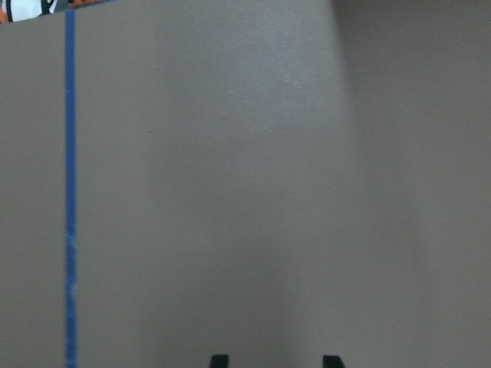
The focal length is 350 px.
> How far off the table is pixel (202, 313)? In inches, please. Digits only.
0.0
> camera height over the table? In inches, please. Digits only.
11.6
